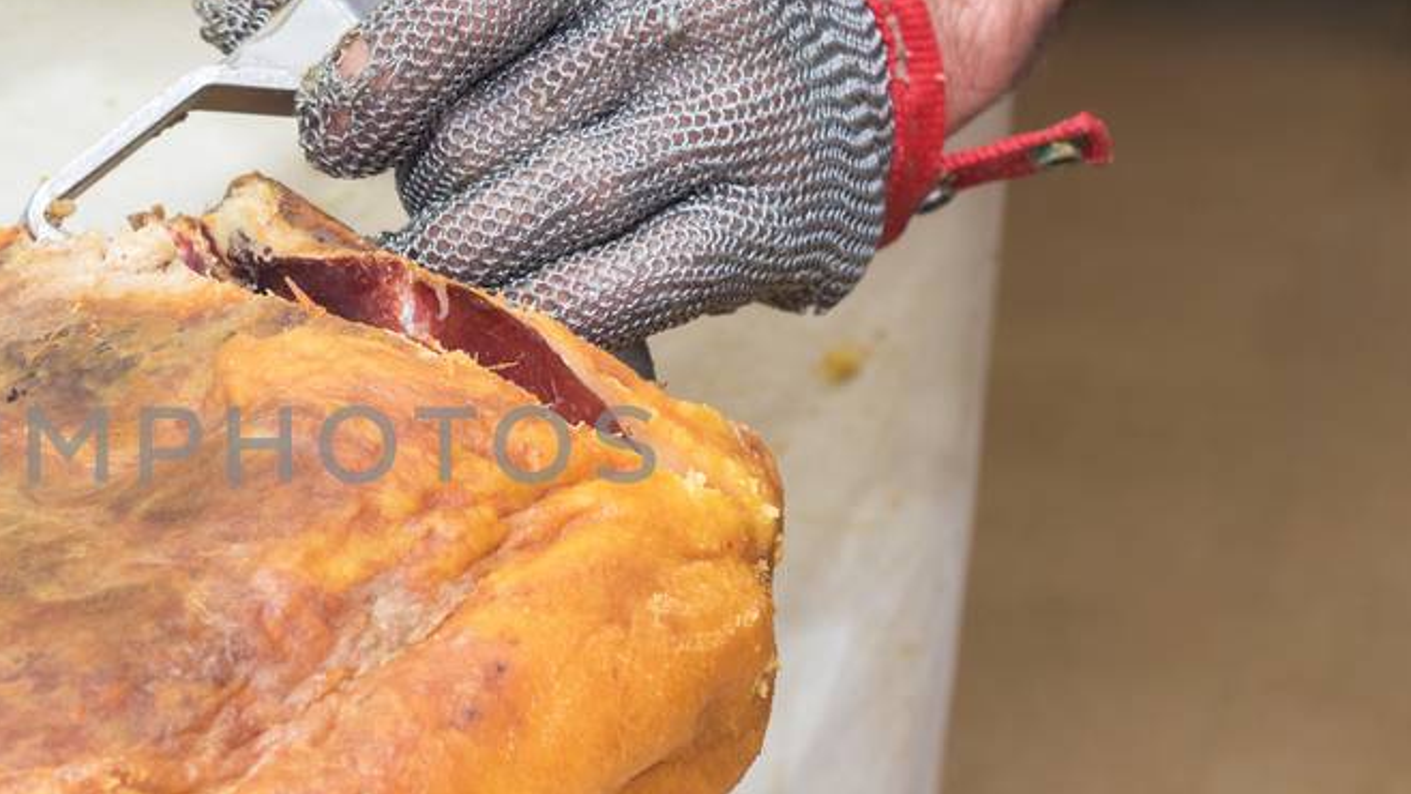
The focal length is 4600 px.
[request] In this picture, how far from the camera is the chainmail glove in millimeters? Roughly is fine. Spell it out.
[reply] Nine hundred fifty-four millimetres
